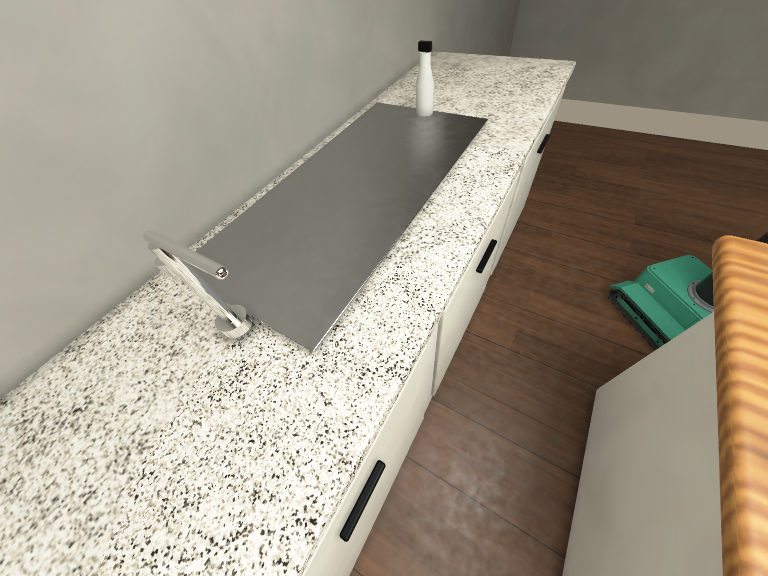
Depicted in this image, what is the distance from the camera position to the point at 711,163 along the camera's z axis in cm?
226.9

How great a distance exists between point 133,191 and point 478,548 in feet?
5.21

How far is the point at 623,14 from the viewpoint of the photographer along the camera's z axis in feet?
8.19

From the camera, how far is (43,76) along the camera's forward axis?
1.766 ft

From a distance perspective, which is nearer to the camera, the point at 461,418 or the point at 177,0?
the point at 177,0

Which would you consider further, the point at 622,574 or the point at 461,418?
the point at 461,418

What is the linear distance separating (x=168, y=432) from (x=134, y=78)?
2.463 ft

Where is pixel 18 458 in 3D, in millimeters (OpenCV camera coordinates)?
(-701, 327, 566)

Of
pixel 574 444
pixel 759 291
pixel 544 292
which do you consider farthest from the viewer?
pixel 544 292

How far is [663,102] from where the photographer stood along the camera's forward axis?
275.6 cm

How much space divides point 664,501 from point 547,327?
0.95 m

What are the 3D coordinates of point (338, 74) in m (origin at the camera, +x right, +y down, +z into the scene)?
(-0.176, -0.827, 1.144)

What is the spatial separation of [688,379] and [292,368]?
3.462 ft

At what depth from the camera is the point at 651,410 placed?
36.16 inches

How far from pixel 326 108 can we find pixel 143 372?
106.5cm

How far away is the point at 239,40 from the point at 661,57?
356.4 cm

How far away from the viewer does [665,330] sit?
1.39 m

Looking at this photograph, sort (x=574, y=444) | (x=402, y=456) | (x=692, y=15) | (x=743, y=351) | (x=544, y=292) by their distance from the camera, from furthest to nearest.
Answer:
(x=692, y=15), (x=544, y=292), (x=574, y=444), (x=402, y=456), (x=743, y=351)

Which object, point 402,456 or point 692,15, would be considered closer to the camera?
point 402,456

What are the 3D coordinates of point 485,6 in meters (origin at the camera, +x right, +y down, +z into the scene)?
(0.720, -1.996, 2.094)

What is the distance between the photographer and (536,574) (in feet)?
3.43

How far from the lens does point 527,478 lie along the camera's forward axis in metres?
1.21

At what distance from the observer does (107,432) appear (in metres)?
0.58
